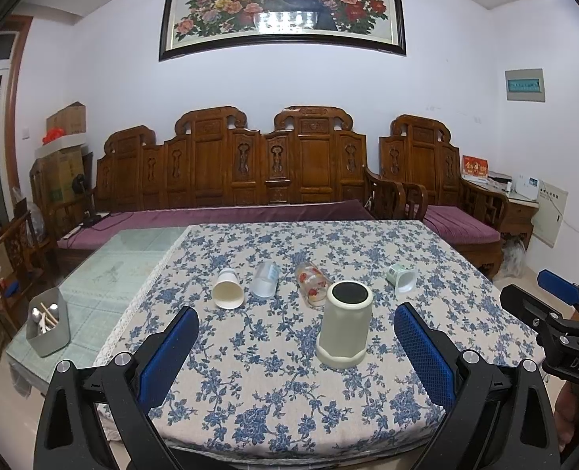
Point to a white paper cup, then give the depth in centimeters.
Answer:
[227,294], 49.6 centimeters

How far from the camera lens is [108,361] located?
32.8 cm

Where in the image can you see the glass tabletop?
(111, 269)

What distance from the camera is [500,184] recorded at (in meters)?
1.366

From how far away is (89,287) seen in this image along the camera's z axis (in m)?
0.539

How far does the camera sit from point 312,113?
146.6 centimetres

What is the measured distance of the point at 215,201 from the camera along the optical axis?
5.206 ft

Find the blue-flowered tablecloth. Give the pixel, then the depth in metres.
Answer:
[282, 405], 0.298 metres

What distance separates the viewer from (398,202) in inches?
40.62

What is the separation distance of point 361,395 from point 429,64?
207.6 centimetres

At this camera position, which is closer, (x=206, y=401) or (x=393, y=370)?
(x=206, y=401)

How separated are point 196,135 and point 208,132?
0.284ft

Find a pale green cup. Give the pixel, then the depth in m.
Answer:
[401,277], 0.522 m

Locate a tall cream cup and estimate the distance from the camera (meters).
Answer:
(345, 325), 0.322 meters

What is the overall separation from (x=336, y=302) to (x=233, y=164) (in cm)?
141.3

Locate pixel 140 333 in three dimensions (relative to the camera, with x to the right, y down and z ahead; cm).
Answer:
(-31.2, 20.5, 41.0)

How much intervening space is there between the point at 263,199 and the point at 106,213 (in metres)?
1.270

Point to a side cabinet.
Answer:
(516,206)

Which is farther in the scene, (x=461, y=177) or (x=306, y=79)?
(x=461, y=177)

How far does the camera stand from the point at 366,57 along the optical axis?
4.330 ft

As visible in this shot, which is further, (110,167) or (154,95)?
(110,167)

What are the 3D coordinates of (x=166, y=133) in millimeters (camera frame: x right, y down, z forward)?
(-899, -742, 1508)

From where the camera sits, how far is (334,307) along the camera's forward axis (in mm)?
323
